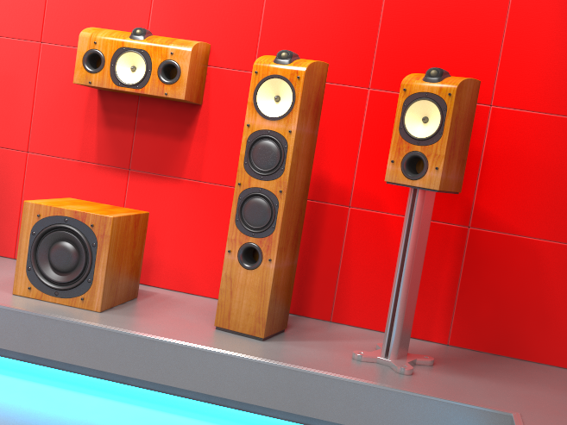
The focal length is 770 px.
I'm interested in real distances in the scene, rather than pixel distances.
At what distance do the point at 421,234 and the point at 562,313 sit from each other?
0.80 m

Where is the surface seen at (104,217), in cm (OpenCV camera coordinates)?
(-65, 2, 280)

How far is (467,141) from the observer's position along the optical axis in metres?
2.72

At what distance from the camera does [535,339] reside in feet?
10.1

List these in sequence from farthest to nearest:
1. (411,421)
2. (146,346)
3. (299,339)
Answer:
(299,339) > (146,346) > (411,421)

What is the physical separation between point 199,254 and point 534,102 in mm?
1543

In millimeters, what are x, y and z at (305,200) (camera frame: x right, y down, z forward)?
(86, -46, 2920)

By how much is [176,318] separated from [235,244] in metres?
0.39

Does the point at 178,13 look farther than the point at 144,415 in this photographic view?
Yes

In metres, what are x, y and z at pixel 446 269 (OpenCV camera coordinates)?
(0.67, 0.24, 3.15)

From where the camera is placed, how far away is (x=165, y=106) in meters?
3.37

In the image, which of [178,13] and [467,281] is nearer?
[467,281]

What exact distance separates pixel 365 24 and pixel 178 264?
131 cm

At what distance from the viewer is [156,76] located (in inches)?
123

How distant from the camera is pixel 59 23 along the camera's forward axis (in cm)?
346

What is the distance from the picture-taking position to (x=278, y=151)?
2729 millimetres

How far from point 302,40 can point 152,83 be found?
0.65 meters

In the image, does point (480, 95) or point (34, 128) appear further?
point (34, 128)

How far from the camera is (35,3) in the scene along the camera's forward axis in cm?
348

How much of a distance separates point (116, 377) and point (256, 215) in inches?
31.5

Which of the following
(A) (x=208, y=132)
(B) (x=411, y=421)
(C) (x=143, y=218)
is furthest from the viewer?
(A) (x=208, y=132)

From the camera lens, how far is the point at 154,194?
3.40 meters

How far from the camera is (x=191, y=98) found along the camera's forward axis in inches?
125
